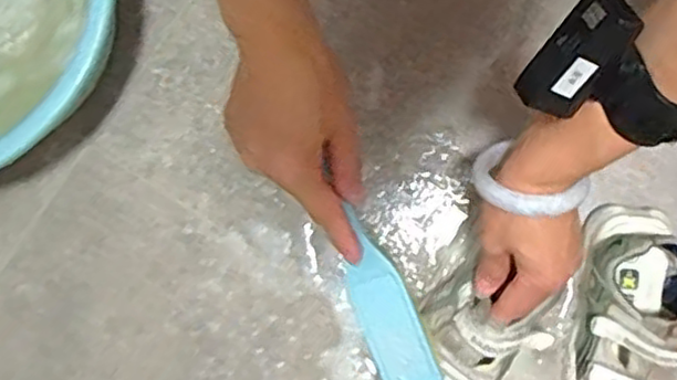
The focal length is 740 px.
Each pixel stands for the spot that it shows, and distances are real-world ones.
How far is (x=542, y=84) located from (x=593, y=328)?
0.239m

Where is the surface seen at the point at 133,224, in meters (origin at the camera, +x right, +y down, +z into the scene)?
(-0.164, 0.025, 0.624)

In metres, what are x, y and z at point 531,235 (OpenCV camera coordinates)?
(0.121, 0.028, 0.456)

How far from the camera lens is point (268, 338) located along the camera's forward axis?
0.614m

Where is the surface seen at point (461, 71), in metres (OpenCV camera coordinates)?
(0.105, -0.101, 0.607)

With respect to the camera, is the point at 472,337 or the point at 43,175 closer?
the point at 472,337

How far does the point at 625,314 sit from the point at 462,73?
228 millimetres

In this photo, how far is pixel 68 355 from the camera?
621mm

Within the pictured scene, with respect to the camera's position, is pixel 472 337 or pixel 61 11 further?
pixel 61 11

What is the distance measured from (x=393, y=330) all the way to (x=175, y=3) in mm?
331

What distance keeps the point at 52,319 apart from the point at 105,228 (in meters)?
0.080

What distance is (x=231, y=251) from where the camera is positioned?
2.017ft

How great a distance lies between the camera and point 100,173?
62.6cm

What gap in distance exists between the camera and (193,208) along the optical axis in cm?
62.0

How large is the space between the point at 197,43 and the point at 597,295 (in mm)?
380

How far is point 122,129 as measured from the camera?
62.9 cm

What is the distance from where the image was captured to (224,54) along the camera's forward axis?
2.060 ft

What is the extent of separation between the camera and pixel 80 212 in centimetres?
62.8

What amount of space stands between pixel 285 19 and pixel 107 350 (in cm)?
34.3

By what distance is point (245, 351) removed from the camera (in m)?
0.615
